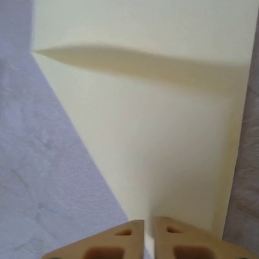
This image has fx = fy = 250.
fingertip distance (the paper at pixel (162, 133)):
3.6 centimetres
